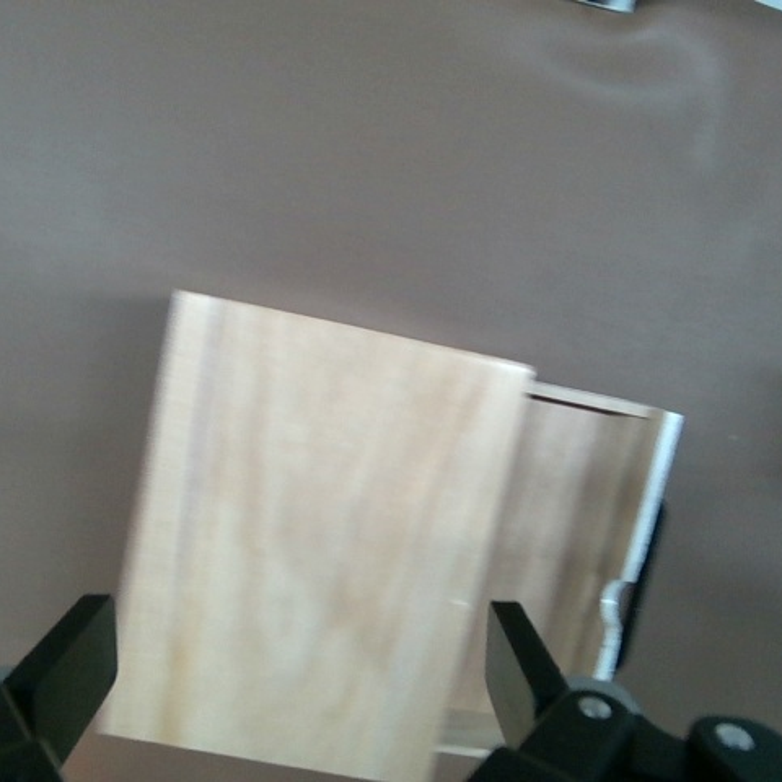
TCP advance needed to reach the box at (307, 540):
294 mm.
